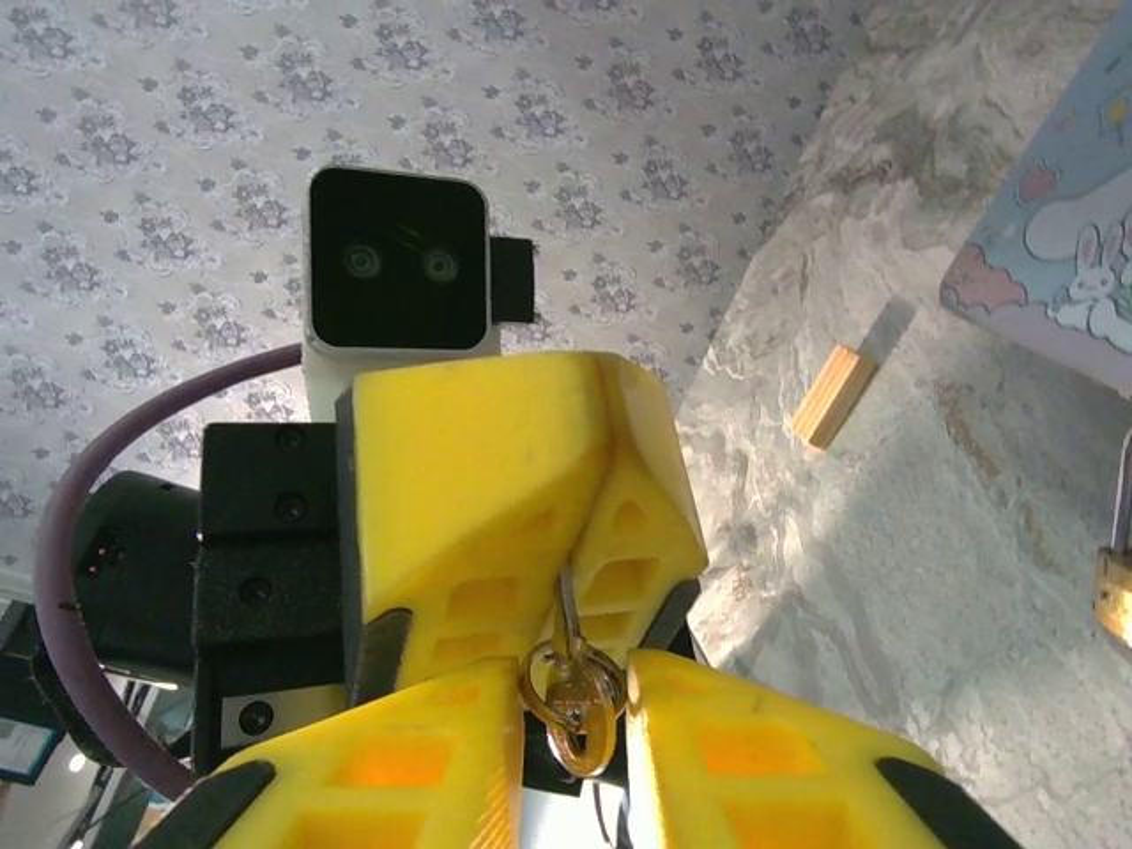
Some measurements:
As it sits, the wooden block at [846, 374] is 1.5 cm tall.
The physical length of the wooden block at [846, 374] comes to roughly 5.9 cm.
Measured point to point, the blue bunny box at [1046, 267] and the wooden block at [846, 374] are 18.7 cm apart.
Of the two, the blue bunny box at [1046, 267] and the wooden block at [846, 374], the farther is the wooden block.
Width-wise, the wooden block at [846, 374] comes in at 2.8 cm.
